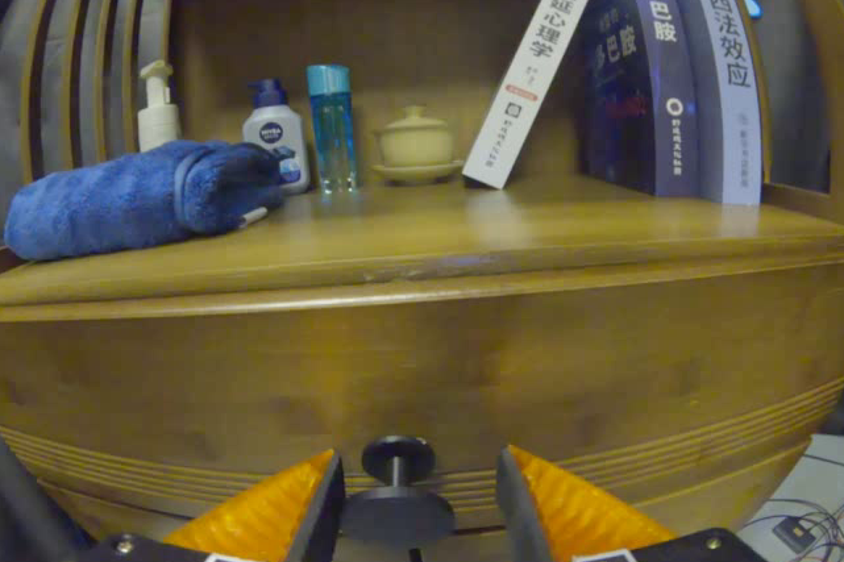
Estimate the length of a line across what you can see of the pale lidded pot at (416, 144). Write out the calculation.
Physical span ≈ 7.1 cm
Opposite edges: (376, 149), (455, 141)
Span in the image = √((455 - 376)² + (149 - 141)²) = 79 px
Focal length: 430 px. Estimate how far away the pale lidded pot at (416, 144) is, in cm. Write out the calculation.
Distance = focal length × physical span / span in the image = 430 × 7.1 / 79 = 38.6 cm
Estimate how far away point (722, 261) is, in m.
0.139
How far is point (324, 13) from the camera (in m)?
0.381
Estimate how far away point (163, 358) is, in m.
0.133
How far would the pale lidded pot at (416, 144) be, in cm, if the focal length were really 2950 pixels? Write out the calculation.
Distance = focal length × physical span / span in the image = 2950 × 7.1 / 79 = 265.1 cm
